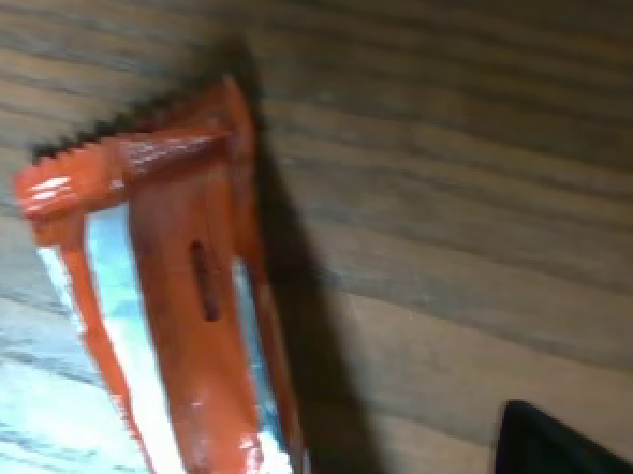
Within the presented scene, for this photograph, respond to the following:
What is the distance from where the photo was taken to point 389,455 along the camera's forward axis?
16.2cm

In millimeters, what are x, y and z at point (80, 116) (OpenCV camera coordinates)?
(-50, -25, 140)

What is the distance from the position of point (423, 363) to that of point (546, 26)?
0.074 m

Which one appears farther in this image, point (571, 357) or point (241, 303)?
point (571, 357)

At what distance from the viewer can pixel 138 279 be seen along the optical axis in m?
0.121

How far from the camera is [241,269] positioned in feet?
0.405

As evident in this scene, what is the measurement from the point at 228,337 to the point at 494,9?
0.085 m

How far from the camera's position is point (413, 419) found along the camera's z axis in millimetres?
161

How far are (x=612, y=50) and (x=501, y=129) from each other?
0.086 feet

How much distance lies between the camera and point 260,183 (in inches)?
5.79

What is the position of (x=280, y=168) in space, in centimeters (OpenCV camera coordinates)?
(-0.8, -1.4, 14.7)

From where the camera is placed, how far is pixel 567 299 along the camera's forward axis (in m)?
0.159

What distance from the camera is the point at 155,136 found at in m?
0.130

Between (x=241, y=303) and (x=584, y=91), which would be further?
(x=584, y=91)

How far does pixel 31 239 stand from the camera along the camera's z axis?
144 millimetres

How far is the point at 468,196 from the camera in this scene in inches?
6.00

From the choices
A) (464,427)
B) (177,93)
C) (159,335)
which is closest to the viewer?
(159,335)

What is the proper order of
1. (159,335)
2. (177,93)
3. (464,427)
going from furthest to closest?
(464,427)
(177,93)
(159,335)

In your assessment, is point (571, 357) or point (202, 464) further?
point (571, 357)

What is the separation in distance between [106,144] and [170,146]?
13mm

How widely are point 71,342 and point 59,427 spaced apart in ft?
0.069

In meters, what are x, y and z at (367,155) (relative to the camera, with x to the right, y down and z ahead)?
(0.010, -0.017, 0.149)

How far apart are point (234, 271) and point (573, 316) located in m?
0.078
